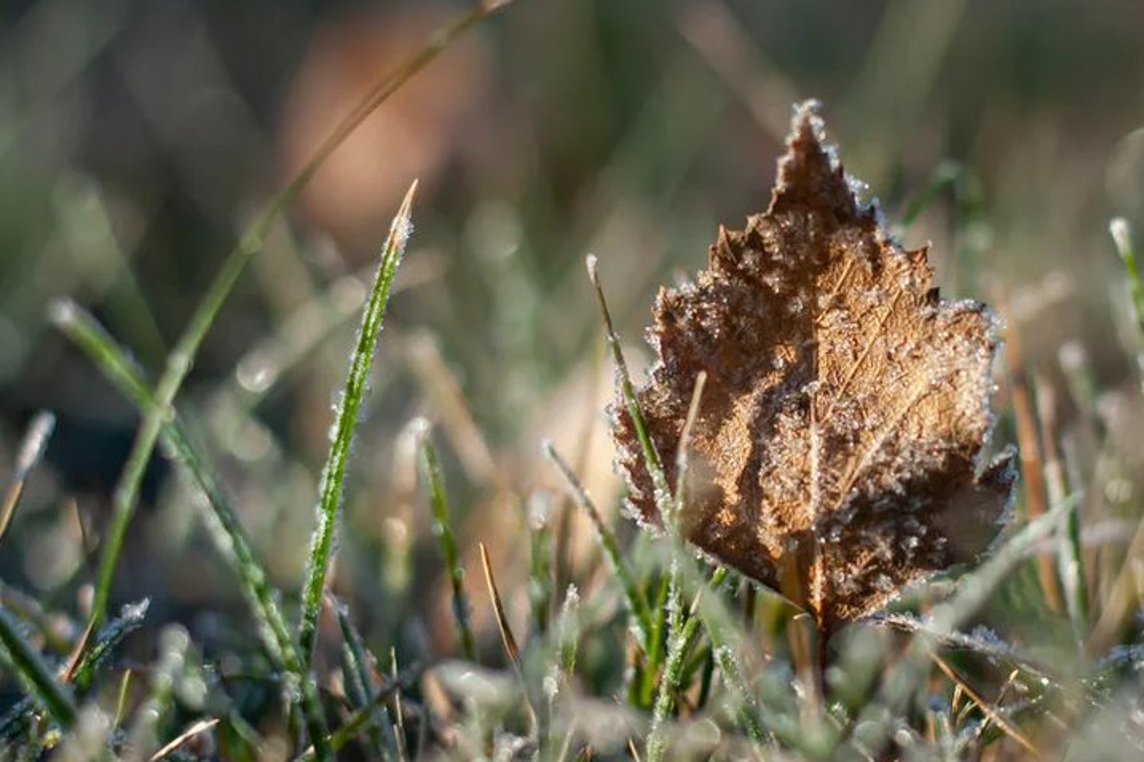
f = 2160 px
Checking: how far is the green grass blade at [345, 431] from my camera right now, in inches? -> I'd say 7.4in.
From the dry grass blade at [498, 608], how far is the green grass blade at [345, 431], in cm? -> They're about 2.0cm apart.
